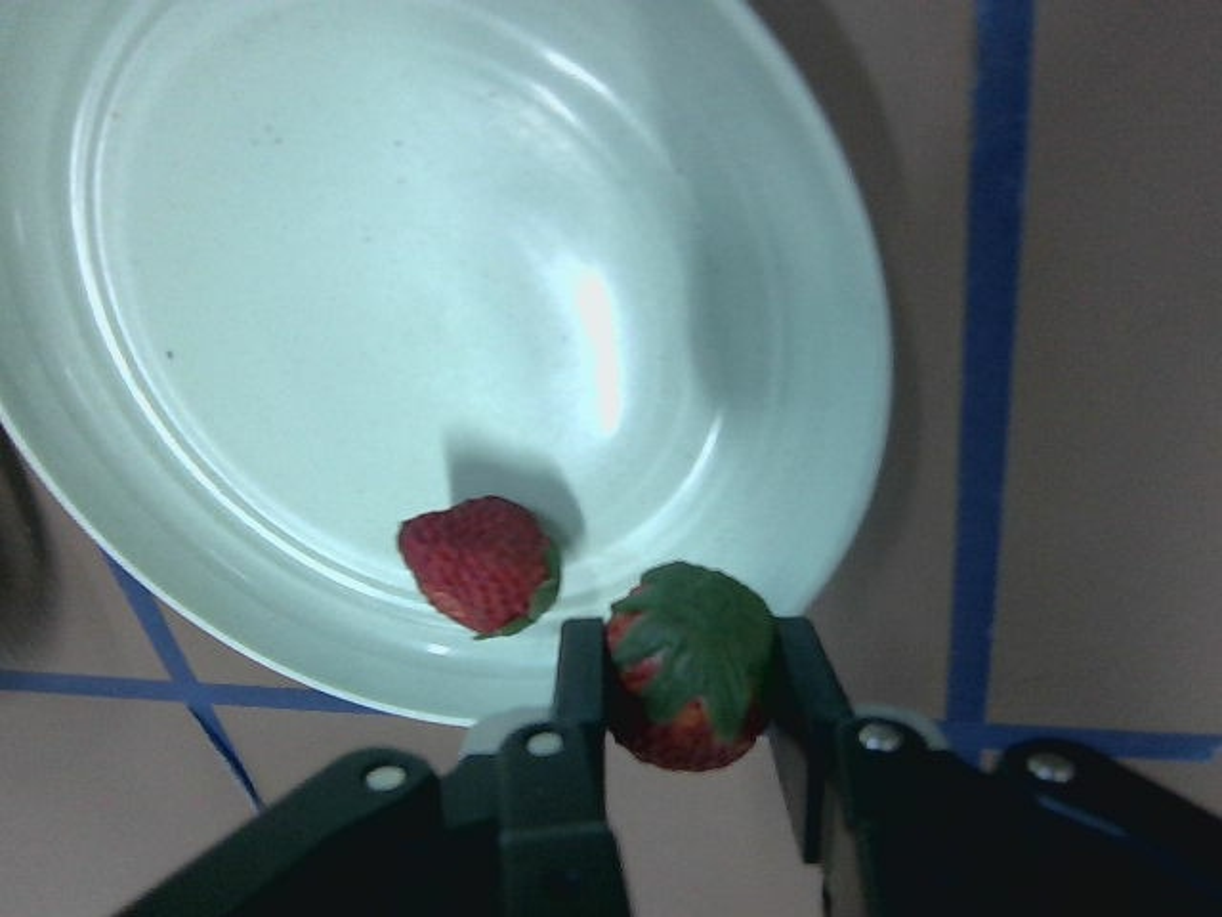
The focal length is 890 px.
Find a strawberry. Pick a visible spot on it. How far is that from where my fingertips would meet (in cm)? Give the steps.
Where the fingertips would meet: at (690, 671), depth ≈ 15.9 cm
Strawberry: at (482, 558), depth ≈ 20.5 cm
Ahead = object depth - fingertip depth = 20.5 - 15.9 = 4.6 cm
Right of the fingertips ≈ -4.5 cm
Down from the fingertips ≈ -1.5 cm
Distance = √(ahead² + right² + down²) = √(4.6² + (-4.5)² + (-1.5)²) = 6.6 cm
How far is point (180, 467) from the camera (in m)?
0.225
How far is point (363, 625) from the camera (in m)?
0.237
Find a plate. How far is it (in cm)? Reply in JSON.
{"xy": [358, 266], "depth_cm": 19.1}
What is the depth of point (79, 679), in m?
0.303
